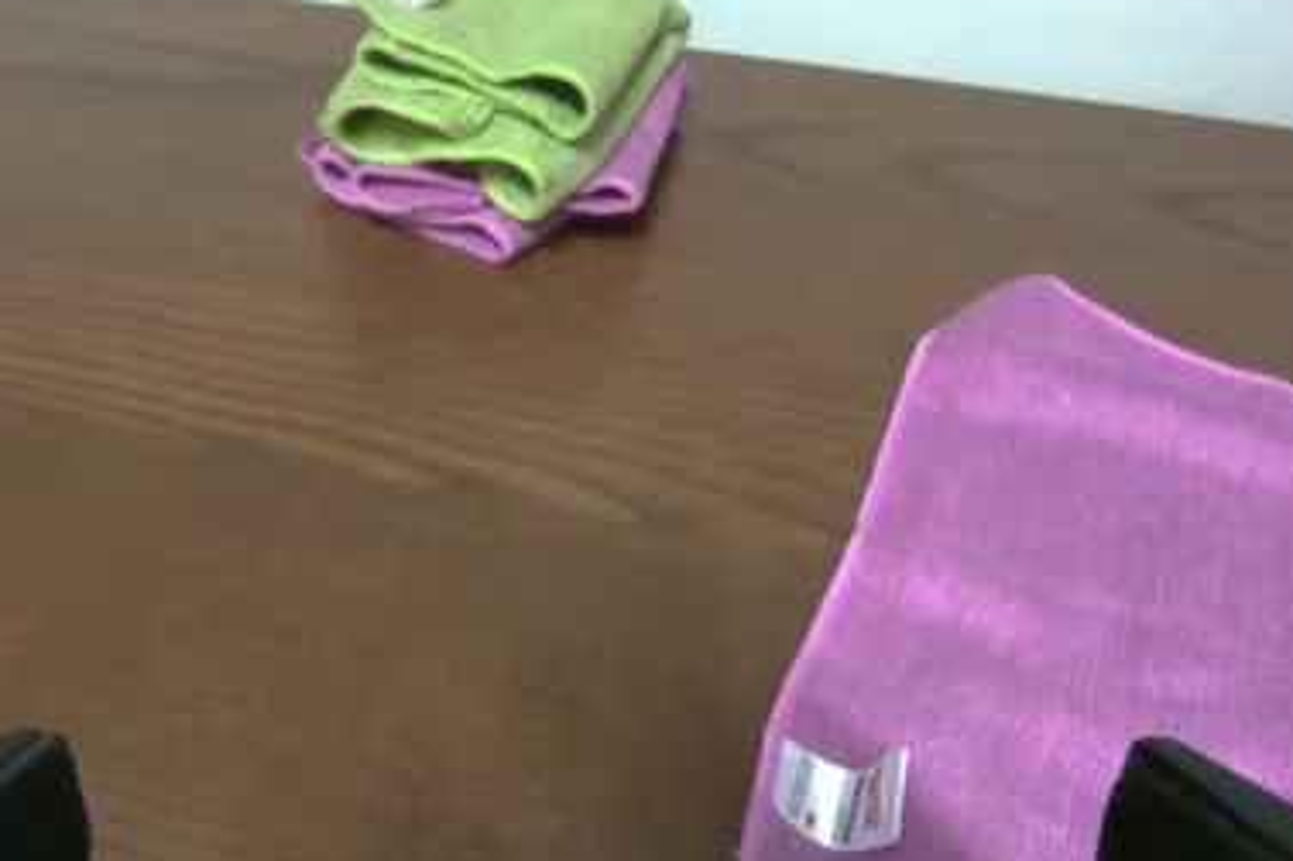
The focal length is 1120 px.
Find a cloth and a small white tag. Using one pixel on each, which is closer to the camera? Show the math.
Cloth: pixel (1280, 574), depth: about 32.5 cm
Small white tag: pixel (838, 804), depth: about 26.2 cm
Comparison: 26.2 < 32.5
Answer: small white tag
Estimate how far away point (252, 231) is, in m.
0.44
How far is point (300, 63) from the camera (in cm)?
56.3
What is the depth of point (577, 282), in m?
0.43
